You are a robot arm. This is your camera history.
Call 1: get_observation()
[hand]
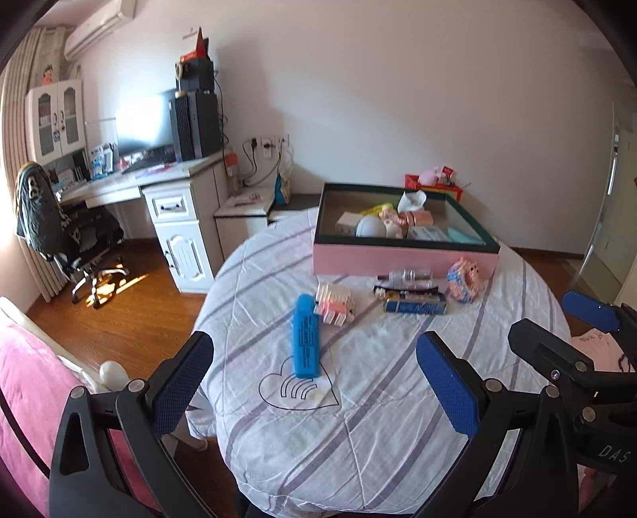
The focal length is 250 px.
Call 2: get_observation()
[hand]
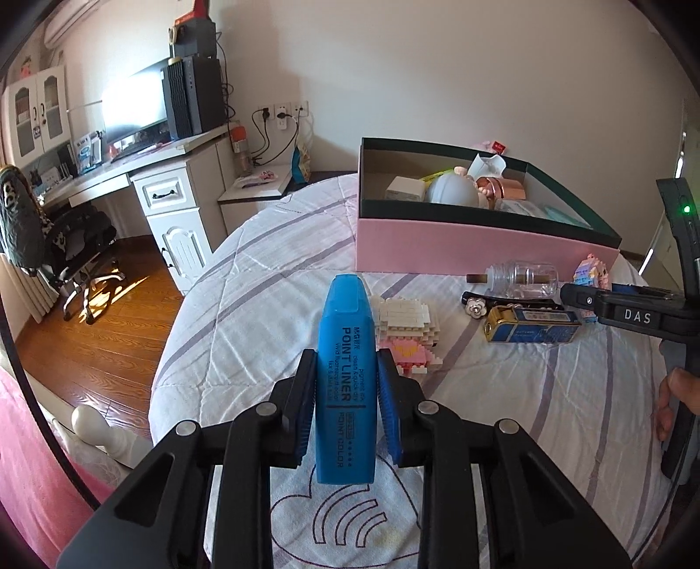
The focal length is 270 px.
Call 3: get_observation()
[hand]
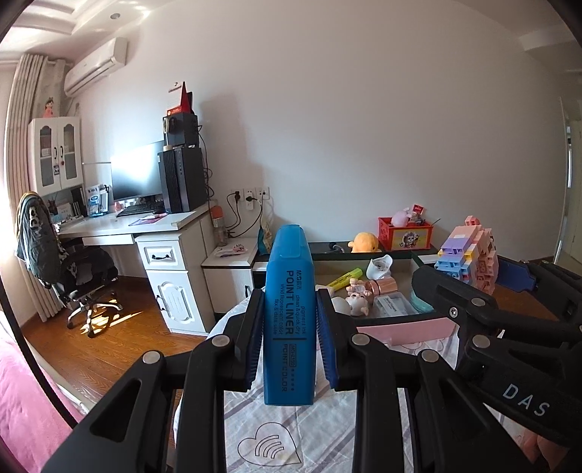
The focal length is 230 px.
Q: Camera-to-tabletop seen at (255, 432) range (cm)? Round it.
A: approximately 19 cm
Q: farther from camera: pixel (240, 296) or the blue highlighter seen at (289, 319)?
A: pixel (240, 296)
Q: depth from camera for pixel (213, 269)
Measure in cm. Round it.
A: approximately 126 cm
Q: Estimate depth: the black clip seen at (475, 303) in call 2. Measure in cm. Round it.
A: approximately 17 cm
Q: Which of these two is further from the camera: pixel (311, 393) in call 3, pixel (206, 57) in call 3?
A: pixel (206, 57) in call 3
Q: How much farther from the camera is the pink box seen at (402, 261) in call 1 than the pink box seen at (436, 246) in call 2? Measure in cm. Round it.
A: 12 cm
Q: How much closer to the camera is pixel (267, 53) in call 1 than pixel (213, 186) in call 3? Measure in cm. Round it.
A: 46 cm
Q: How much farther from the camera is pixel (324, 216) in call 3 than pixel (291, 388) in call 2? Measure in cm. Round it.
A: 143 cm
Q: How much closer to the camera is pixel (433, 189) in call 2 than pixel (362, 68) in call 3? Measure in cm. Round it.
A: 101 cm
